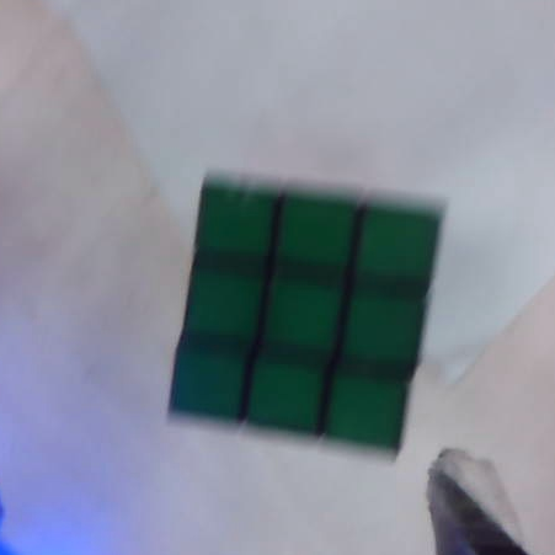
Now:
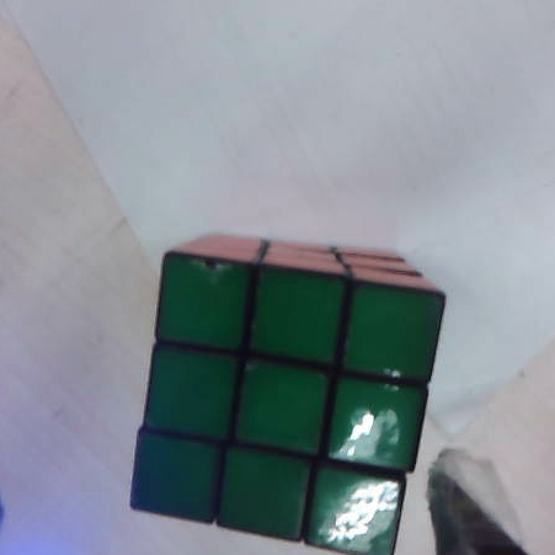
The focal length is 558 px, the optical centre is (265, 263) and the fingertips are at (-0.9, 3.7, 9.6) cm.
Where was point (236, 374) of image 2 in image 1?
[262, 288]
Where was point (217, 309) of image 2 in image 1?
[247, 234]
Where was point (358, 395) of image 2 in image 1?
[368, 306]
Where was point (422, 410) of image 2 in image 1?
[423, 316]
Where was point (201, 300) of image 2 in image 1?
[233, 227]
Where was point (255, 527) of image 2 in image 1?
[279, 421]
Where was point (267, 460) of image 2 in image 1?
[289, 366]
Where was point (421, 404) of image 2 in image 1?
[419, 312]
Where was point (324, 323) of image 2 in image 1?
[338, 243]
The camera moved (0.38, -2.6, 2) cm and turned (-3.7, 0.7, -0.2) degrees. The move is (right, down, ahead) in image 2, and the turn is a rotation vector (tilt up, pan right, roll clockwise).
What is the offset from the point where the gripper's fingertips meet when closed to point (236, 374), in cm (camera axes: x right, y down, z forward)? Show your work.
In image 1: (262, 288)
Lens distortion: small
Without the rotation = (262, 288) rotated by (3.7, -0.7, 0.2) degrees = (255, 252)
Disparity in y = 252 − 374 = -122 px
Pixels from centre = 252 − 263 = -11 px
Depth = (focal length × move down − pixels from centre × move ahead) ÷ disparity = (558 × (-2.6) − (-11) × 2) ÷ (-122) = (-1450.8 − (-22)) ÷ (-122) = -1428.8 ÷ (-122) = 11.7 cm
Right of the camera = (x − centre x) × depth ÷ focal length = (236 − 265) × 11.7 ÷ 558 = -0.6 cm
Down from the camera = (y − centre y) × depth ÷ focal length = (374 − 263) × 11.7 ÷ 558 = 2.3 cm
From the fingertips = (right, down, depth) − fingertips = (-0.6, 2.3, 11.7) − (-0.9, 3.7, 9.6) = (0.3, -1.4, 2.1) cm
If I closed now, would that point be between the fingertips? no
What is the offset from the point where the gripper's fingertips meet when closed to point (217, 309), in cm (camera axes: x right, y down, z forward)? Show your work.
In image 1: (247, 234)
Lens distortion: small
Without the rotation = (247, 234) rotated by (3.7, -0.7, 0.2) degrees = (240, 198)
Disparity in y = 198 − 309 = -111 px
Pixels from centre = 198 − 263 = -65 px
Depth = (focal length × move down − pixels from centre × move ahead) ÷ disparity = (558 × (-2.6) − (-65) × 2) ÷ (-111) = (-1450.8 − (-130)) ÷ (-111) = -1320.8 ÷ (-111) = 11.9 cm
Right of the camera = (x − centre x) × depth ÷ focal length = (217 − 265) × 11.9 ÷ 558 = -1.0 cm
Down from the camera = (y − centre y) × depth ÷ focal length = (309 − 263) × 11.9 ÷ 558 = 1.0 cm
From the fingertips = (right, down, depth) − fingertips = (-1.0, 1.0, 11.9) − (-0.9, 3.7, 9.6) = (-0.1, -2.7, 2.3) cm
If I closed now, would that point be between the fingertips? no
